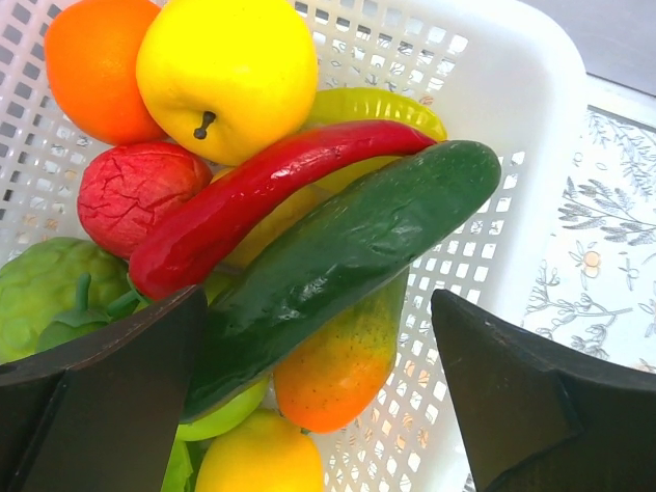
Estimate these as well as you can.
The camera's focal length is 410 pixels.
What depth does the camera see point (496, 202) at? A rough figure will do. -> Point (496, 202) sits about 17 cm away.
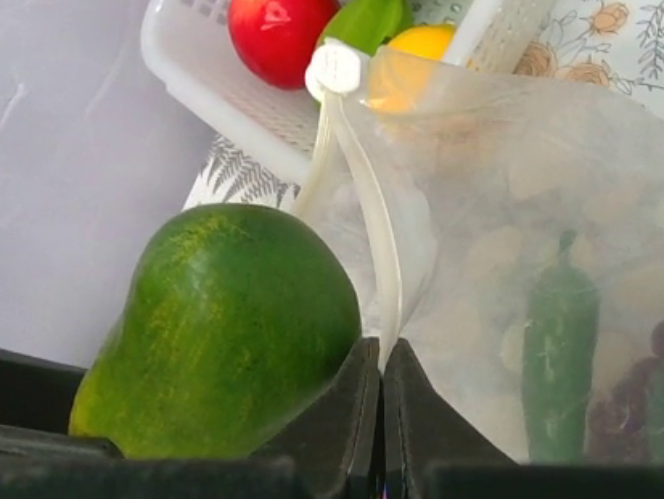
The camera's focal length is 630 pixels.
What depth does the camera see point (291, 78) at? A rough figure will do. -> Point (291, 78) sits about 44 cm away.
